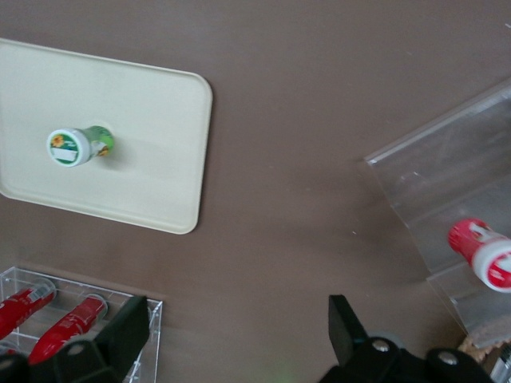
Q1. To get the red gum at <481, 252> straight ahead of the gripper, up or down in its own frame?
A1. down

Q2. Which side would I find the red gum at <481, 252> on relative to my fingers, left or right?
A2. right

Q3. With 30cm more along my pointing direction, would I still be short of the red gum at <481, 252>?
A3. no

